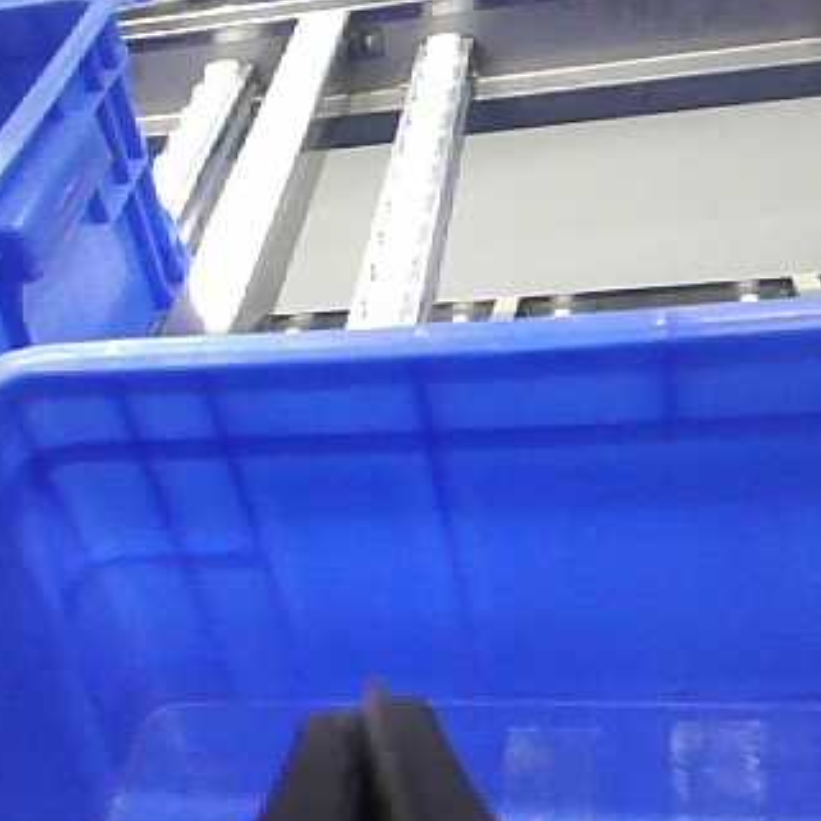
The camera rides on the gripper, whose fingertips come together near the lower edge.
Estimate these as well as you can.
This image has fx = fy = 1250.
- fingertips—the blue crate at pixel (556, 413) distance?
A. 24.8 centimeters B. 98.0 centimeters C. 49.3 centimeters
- A
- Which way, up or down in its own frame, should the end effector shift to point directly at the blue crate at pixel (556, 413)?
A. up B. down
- B
